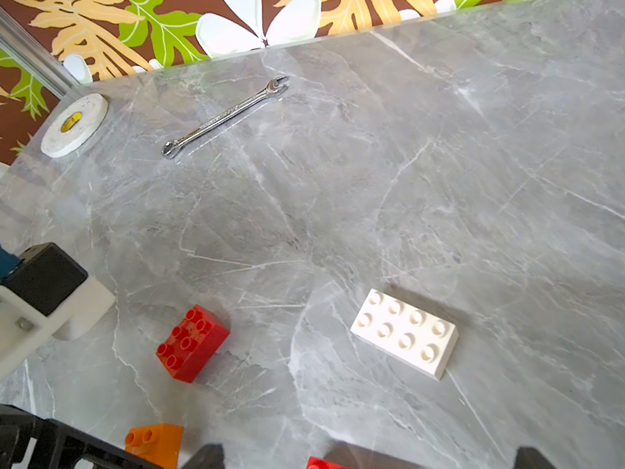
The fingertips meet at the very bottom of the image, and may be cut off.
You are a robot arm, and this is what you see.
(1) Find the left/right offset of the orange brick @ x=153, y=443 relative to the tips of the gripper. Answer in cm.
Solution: Looks like 15.4 centimetres left.
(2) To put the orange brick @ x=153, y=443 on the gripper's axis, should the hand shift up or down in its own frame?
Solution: Move the gripper down.
